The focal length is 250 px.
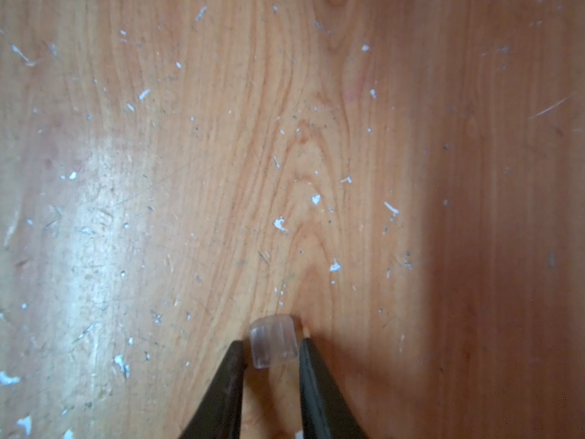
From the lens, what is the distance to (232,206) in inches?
3.97

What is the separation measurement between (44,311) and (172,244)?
0.057 m

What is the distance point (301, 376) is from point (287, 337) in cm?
1.3

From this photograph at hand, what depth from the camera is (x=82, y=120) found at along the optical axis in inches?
3.75

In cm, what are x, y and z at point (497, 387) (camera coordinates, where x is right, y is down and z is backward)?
(8.5, 6.5, -11.1)

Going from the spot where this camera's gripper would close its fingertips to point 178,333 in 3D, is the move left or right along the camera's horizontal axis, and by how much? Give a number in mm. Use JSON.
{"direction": "left", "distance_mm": 40}

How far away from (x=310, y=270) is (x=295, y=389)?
0.148 ft

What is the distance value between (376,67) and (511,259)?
3.79 inches

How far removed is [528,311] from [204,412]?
133 mm

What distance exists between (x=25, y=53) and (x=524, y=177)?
0.718ft

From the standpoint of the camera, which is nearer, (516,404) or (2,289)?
(2,289)

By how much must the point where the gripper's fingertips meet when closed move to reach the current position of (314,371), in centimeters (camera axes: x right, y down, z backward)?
(1.4, -0.4, 1.5)

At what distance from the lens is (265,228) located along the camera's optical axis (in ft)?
0.334

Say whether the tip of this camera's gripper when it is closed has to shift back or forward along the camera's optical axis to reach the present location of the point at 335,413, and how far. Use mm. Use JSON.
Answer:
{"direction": "back", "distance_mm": 31}

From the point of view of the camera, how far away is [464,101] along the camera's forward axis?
11.3 centimetres

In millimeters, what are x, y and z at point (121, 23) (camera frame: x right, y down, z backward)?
(-73, -78, -98)

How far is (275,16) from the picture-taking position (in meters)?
0.105

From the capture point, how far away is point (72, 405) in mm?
92

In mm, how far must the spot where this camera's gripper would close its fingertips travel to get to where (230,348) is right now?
18

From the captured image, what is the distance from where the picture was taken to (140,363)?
95 millimetres

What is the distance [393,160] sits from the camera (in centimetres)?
10.9

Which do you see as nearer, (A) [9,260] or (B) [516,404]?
(A) [9,260]

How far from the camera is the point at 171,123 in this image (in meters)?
0.099

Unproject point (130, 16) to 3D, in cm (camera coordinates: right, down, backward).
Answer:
(-6.9, -8.1, -9.8)
